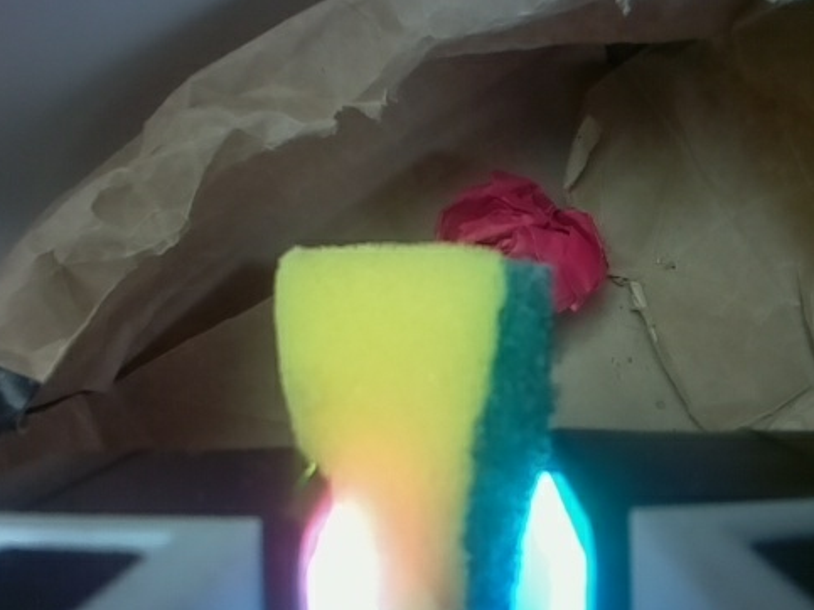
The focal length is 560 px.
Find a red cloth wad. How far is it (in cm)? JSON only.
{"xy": [530, 241], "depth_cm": 19.0}
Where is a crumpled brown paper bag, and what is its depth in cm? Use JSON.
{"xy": [755, 214], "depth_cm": 23.7}
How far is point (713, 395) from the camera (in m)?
0.231
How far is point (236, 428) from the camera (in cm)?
22.8
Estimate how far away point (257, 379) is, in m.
0.229
